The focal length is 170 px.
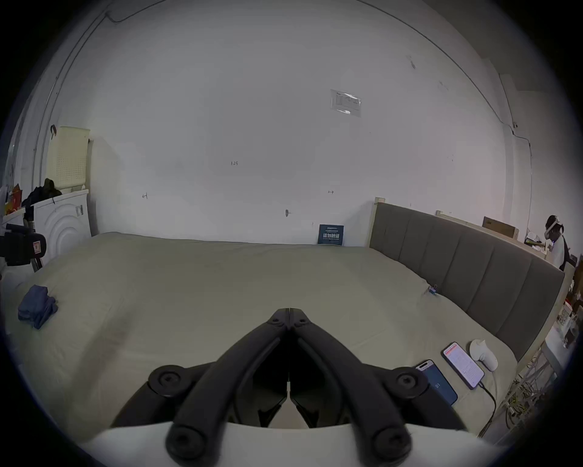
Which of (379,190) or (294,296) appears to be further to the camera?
(379,190)

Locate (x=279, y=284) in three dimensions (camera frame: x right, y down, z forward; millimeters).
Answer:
(-45, 180, 598)

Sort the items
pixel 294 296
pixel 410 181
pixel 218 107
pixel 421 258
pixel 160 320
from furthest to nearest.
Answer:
pixel 410 181 → pixel 218 107 → pixel 421 258 → pixel 294 296 → pixel 160 320

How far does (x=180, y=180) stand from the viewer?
88.3 centimetres

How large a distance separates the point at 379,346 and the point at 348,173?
3.252 feet

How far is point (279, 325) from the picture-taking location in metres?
0.080

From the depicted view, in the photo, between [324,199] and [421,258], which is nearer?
[421,258]

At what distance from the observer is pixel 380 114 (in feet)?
3.113

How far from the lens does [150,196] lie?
867 mm

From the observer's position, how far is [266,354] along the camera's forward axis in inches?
2.31

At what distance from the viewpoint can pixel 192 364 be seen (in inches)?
9.73

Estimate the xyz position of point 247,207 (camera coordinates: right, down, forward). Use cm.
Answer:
(-26.8, -16.0, 100.4)

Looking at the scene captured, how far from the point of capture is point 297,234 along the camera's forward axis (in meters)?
1.105

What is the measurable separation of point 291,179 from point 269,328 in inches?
39.25

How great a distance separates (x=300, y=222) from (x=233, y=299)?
701 millimetres

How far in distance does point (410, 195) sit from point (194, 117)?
1650mm

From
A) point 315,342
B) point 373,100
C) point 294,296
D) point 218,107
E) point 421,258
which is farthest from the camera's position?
point 373,100

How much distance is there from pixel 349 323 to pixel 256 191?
0.842 m

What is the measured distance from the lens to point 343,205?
1102 millimetres

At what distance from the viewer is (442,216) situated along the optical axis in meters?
1.236

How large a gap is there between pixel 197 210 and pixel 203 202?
69 mm

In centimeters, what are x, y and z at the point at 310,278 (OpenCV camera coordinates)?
(7.3, 17.4, 65.2)

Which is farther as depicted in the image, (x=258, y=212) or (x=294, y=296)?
(x=258, y=212)
